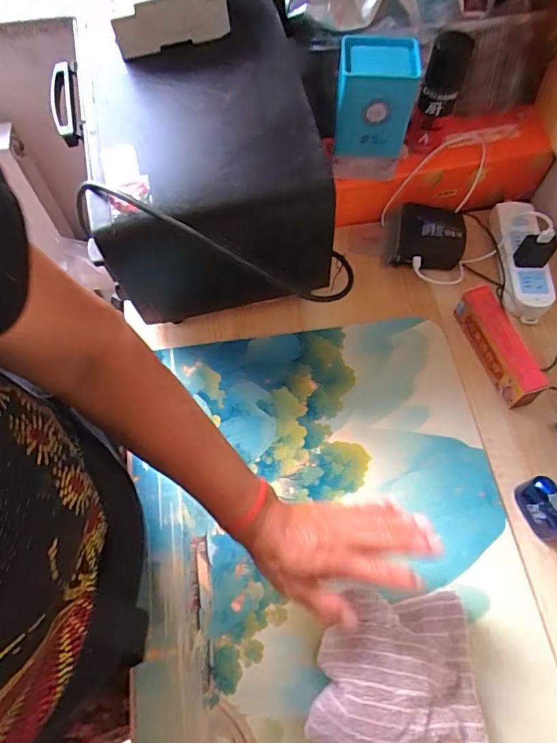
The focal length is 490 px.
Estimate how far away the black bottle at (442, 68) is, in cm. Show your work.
Endpoints: (458, 31), (432, 118)
Real span ≈ 10.6 cm
Span in pixels = √((458 − 432)² + (118 − 31)²) = 91 px
Depth = focal length × real span / span in pixels = 490 × 10.6 / 91 = 57.1 cm
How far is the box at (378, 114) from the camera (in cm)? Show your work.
Endpoints: (381, 35), (373, 179)
Real span ≈ 16.7 cm
Span in pixels = √((381 − 373)² + (179 − 35)²) = 144 px
Depth = focal length × real span / span in pixels = 490 × 16.7 / 144 = 56.8 cm
